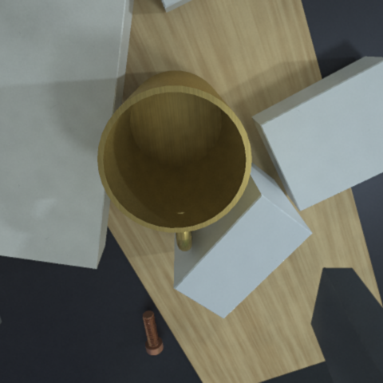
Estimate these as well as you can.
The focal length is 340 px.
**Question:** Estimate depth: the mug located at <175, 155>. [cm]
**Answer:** Close to 29.3 centimeters.

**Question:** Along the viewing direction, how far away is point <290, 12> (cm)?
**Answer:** 25.7 centimeters from the camera.

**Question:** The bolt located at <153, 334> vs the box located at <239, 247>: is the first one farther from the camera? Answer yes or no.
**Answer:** yes

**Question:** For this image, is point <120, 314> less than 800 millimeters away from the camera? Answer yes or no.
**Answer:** yes

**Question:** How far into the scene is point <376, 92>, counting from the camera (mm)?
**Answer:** It's 249 millimeters away.

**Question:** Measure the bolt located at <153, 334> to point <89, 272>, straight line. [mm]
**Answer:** Close to 94 millimeters.

